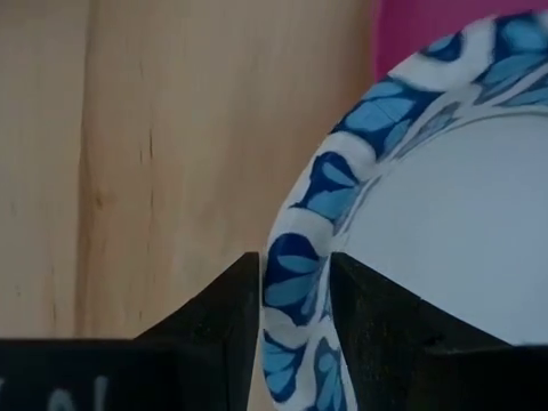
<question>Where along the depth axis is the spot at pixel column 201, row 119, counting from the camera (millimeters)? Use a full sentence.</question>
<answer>The camera is separated from the spot at pixel column 201, row 119 by 166 mm.</answer>
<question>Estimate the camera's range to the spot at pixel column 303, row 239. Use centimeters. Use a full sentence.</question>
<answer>The spot at pixel column 303, row 239 has a depth from the camera of 10.1 cm.</answer>
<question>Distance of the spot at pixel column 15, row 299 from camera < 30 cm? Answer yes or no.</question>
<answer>yes</answer>
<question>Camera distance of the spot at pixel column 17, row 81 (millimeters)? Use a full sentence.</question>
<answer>The estimated depth of the spot at pixel column 17, row 81 from the camera is 159 mm.</answer>
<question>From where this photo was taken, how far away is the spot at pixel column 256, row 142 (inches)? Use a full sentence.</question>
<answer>The spot at pixel column 256, row 142 has a depth from the camera of 6.6 in.</answer>
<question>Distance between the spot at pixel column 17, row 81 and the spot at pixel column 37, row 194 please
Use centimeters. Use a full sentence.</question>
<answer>Measured in 3D, the distance from the spot at pixel column 17, row 81 to the spot at pixel column 37, row 194 is 5.0 cm.</answer>
